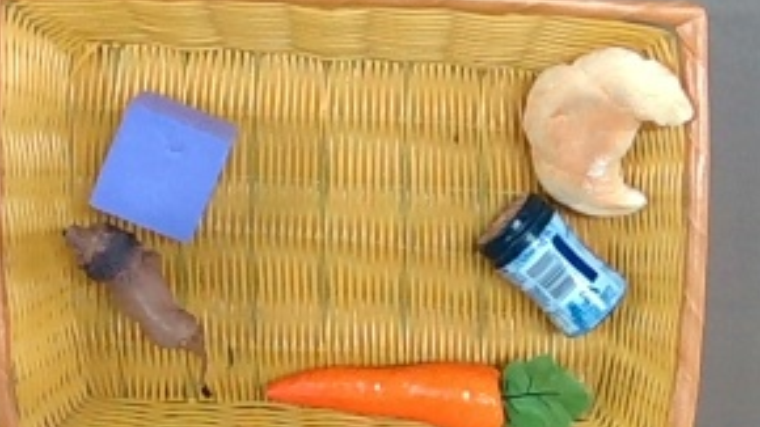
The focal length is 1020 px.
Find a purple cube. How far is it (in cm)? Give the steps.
Location: (171, 150)
Edge pixels: (110, 145), (213, 186)
Size in pixels = sqrt((213 - 110)**2 + (186 - 145)**2) = 111 px
Actual size ~ 5.8 cm
Depth = focal length * actual size / size in pixels = 1020 * 5.8 / 111 = 53.3 cm
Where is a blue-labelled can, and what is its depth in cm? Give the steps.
Location: (538, 252)
Edge pixels: (501, 214), (604, 317)
Size in pixels = sqrt((604 - 501)**2 + (317 - 214)**2) = 146 px
Actual size ~ 8.4 cm
Depth = focal length * actual size / size in pixels = 1020 * 8.4 / 146 = 58.7 cm
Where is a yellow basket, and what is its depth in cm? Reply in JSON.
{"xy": [373, 98], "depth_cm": 60.0}
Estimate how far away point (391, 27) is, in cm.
55.8
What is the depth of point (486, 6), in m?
0.54
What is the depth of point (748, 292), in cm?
61.8
